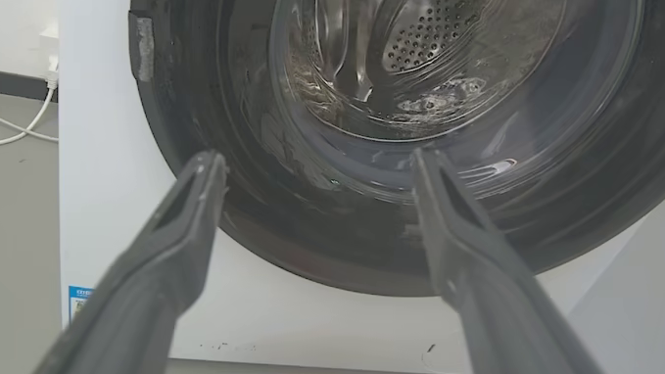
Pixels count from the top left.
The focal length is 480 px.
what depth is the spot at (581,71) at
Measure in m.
0.437 metres
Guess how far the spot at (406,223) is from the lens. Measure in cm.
48.3 centimetres
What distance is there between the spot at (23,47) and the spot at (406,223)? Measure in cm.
93.4 centimetres
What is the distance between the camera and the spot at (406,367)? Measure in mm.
697 millimetres
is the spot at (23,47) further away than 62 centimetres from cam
yes
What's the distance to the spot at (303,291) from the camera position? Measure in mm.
570 millimetres
